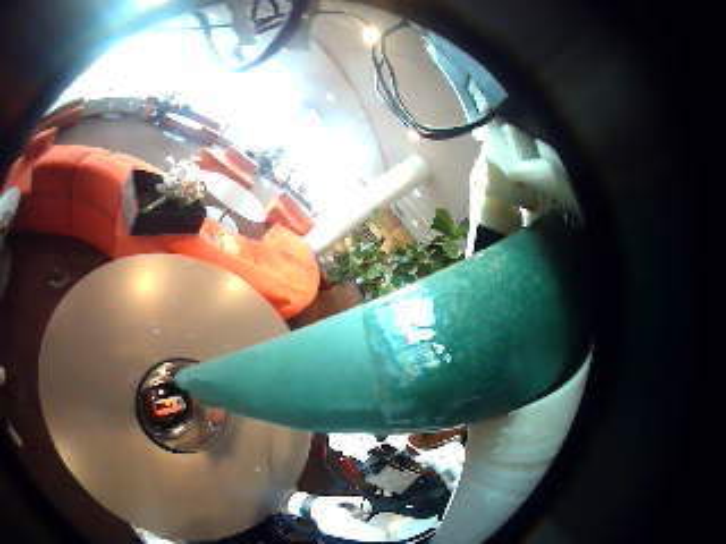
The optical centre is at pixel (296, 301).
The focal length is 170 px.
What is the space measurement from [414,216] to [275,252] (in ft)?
16.410

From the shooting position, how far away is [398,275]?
1.974m

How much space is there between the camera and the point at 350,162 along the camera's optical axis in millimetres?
3806

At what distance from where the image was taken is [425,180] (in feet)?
7.576

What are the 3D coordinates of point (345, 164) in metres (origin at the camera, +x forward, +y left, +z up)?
(3.875, -1.467, 3.935)

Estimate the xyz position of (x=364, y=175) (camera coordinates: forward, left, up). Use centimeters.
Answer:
(404.5, -204.9, 373.1)

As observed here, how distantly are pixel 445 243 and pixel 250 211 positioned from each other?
6.806 feet

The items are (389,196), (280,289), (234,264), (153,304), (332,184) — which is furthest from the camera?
(332,184)

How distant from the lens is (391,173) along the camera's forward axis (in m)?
2.438

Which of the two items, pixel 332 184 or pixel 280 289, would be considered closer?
pixel 280 289

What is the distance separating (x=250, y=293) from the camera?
0.725 m

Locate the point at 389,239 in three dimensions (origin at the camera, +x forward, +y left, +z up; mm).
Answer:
(4863, -3058, 2039)

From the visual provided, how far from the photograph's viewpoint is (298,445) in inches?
19.17

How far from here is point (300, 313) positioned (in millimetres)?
2396

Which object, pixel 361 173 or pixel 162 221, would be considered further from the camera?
pixel 361 173

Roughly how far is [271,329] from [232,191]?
2.014 metres

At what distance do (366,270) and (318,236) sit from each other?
1.325m

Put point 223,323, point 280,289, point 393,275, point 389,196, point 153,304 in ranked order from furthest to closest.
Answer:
point 389,196 → point 393,275 → point 280,289 → point 223,323 → point 153,304

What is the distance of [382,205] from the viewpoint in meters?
2.702

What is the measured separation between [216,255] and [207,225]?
0.547 meters

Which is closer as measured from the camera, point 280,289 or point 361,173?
point 280,289

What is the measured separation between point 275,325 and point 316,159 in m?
5.219

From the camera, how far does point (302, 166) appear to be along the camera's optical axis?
158.87 inches
